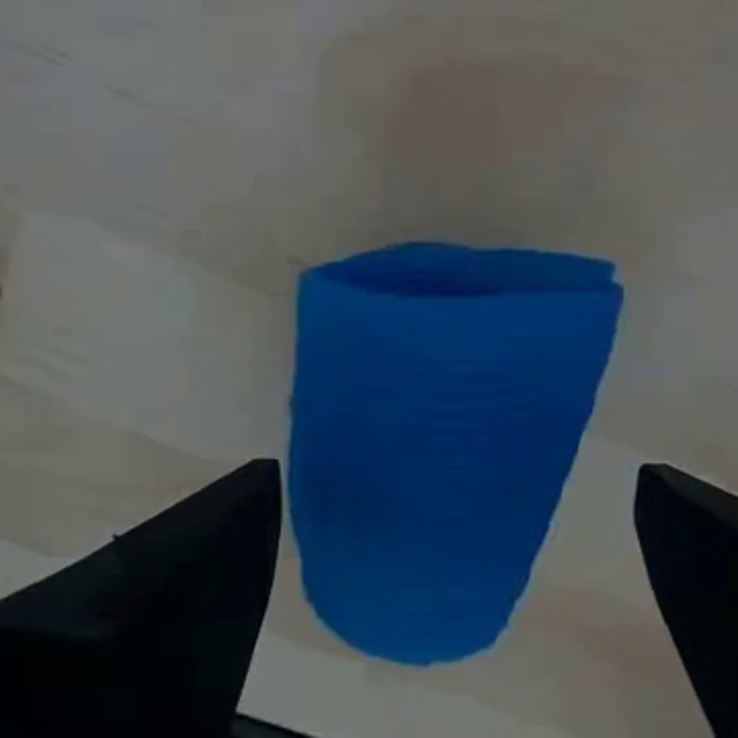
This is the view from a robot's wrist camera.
To get my fingers lined up with the blue roll located at (454, 335), which way and how far do I move sideways in centimeters?
Left 0.3 cm.
My hand camera: how far up or down to the blue roll located at (454, 335) from my aim in centimeters?
Up 2.7 cm.
